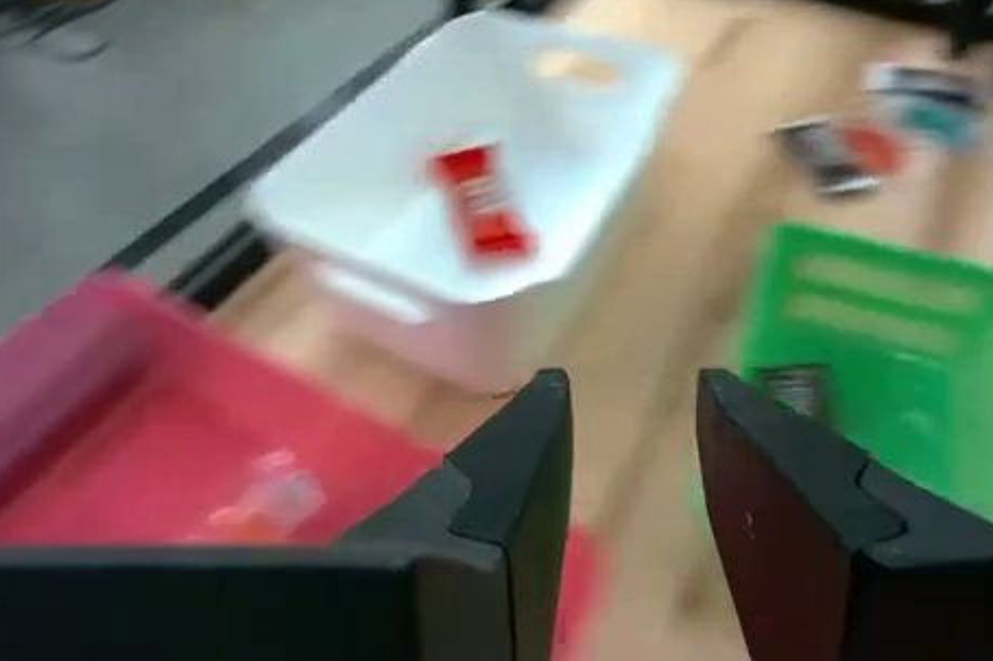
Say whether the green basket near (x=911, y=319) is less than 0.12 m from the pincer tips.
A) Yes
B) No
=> B
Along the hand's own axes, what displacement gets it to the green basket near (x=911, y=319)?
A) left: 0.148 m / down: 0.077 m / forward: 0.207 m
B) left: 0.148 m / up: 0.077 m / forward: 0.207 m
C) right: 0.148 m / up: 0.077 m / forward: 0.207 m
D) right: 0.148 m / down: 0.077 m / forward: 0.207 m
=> D
